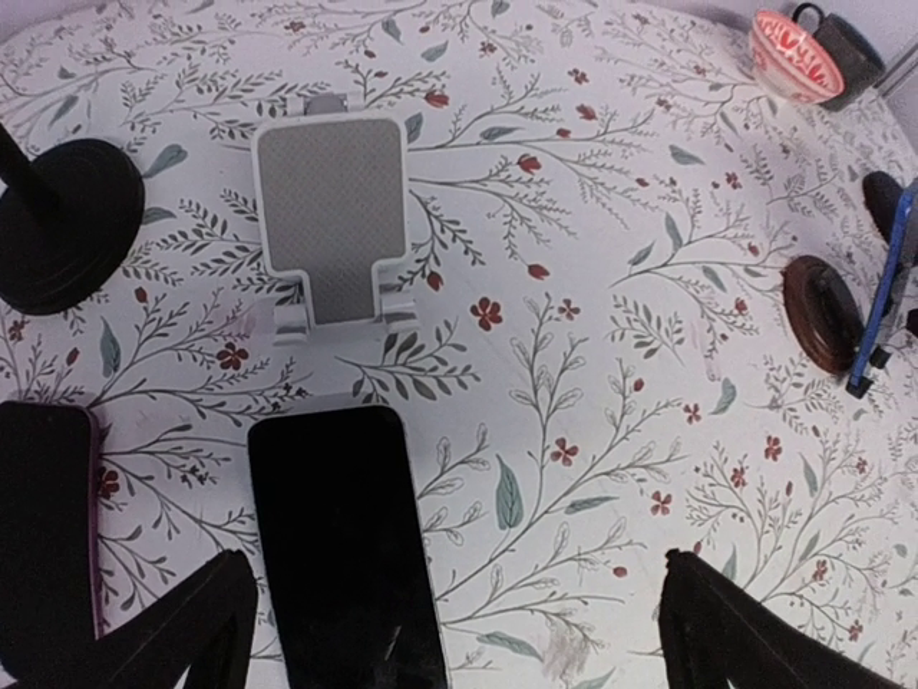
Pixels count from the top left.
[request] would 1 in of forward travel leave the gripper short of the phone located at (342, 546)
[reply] yes
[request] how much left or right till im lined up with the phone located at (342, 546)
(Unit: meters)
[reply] 0.049 left
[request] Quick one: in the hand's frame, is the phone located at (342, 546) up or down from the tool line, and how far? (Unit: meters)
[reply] 0.075 down
